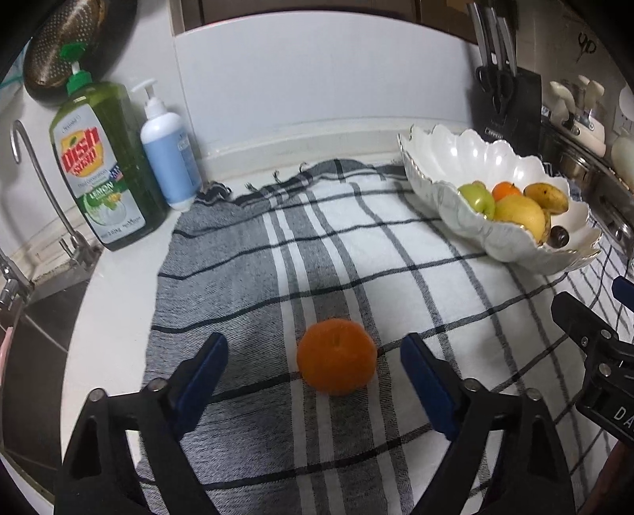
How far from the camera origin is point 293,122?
32.1cm

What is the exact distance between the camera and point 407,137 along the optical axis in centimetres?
35.9

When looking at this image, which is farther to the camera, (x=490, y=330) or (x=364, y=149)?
(x=364, y=149)

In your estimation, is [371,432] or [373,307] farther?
[373,307]

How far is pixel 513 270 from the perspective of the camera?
0.611 ft

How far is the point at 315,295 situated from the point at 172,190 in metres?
0.239

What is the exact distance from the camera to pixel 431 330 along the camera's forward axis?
0.159 metres

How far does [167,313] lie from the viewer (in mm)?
176

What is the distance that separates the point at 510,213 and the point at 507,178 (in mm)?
172

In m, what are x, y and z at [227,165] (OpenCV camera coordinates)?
(-0.130, -0.155, 0.326)

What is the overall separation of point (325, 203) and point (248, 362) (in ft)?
0.627

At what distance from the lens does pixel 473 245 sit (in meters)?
0.213

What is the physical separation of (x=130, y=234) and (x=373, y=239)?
297 millimetres

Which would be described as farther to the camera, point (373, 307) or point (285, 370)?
point (373, 307)

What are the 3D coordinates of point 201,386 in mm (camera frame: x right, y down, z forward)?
(-41, 43, 75)

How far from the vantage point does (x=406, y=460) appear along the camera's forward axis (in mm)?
102

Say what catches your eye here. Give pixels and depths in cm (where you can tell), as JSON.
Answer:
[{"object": "checked cloth", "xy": [356, 246], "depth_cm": 22.2}, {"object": "orange", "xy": [337, 357], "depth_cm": 12.0}, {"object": "green dish soap bottle", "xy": [99, 166]}, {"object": "sink tap", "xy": [51, 197]}, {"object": "blue pump bottle", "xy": [168, 159], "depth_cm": 23.8}]

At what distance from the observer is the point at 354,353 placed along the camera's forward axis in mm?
122
